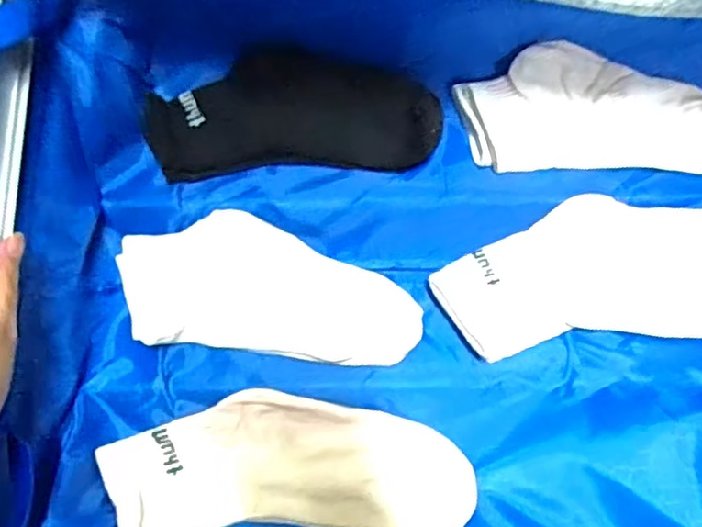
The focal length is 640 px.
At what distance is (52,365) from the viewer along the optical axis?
41.7cm

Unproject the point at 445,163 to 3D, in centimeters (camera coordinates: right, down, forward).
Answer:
(7.5, -7.9, 50.4)

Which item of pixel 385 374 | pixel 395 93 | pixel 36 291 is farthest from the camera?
pixel 395 93

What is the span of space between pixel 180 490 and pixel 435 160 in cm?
31.0

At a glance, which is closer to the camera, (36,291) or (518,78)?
(36,291)

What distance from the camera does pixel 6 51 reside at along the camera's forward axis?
1.257 ft

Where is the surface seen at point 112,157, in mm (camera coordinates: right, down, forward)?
(-185, -82, 496)

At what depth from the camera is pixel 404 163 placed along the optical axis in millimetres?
509

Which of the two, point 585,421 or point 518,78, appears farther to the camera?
point 518,78

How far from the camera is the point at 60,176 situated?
1.419 ft

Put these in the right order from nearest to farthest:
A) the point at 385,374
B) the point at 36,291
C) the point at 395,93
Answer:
the point at 36,291 → the point at 385,374 → the point at 395,93

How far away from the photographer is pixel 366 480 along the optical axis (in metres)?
0.441

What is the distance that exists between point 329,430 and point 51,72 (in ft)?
1.004

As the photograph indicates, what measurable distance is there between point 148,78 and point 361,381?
29.8 cm

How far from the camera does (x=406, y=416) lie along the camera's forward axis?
0.451 meters

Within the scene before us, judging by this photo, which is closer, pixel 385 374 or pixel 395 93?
pixel 385 374

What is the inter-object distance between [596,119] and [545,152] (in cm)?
5.5

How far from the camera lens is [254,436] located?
44.7 cm

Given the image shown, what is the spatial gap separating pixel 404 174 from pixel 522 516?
26.3 cm

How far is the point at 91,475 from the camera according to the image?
42.7cm

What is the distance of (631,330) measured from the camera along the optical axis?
1.561 ft

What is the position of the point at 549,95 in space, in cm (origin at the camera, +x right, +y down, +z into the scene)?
(15.9, -13.4, 50.7)

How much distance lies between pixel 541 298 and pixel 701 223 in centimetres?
13.2
